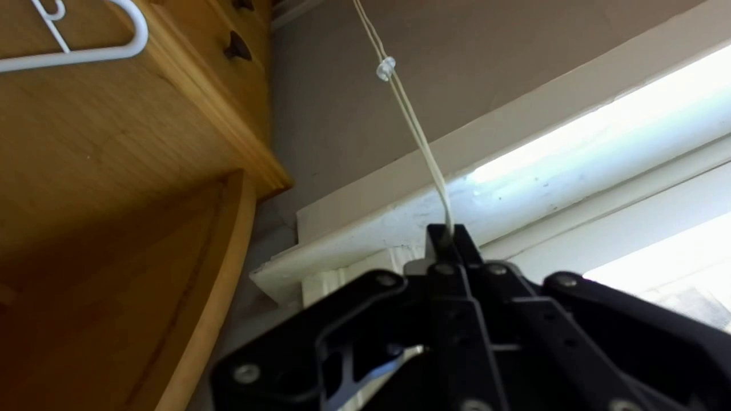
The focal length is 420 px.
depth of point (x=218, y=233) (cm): 31.1
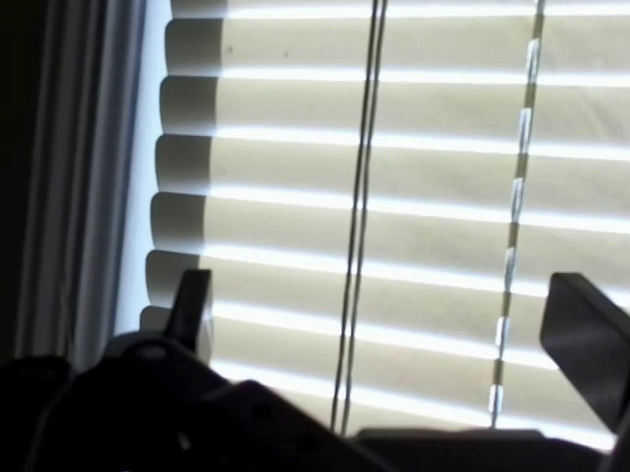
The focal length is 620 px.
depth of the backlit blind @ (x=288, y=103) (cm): 21.7
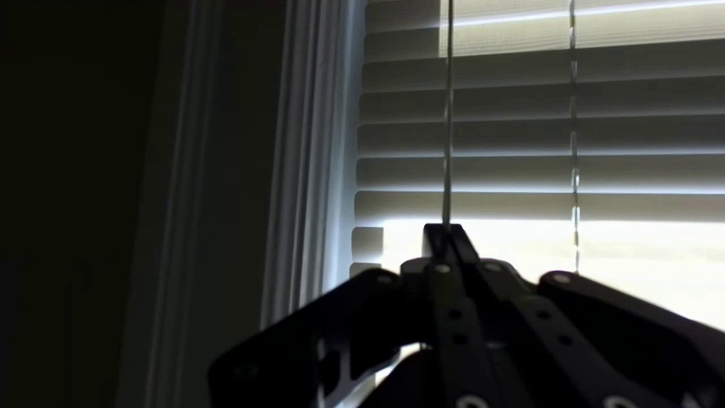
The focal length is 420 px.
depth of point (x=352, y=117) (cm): 25.9
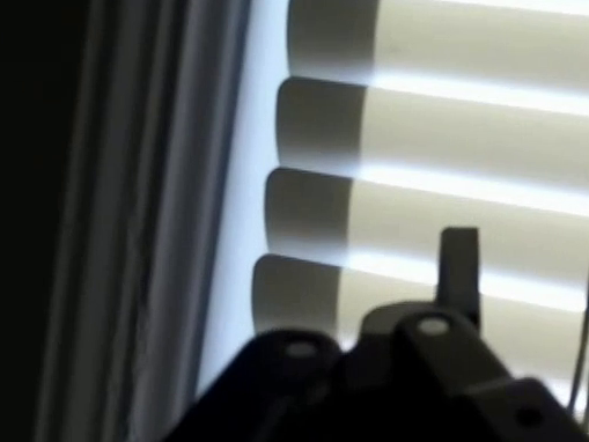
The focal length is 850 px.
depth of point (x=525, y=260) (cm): 18.9
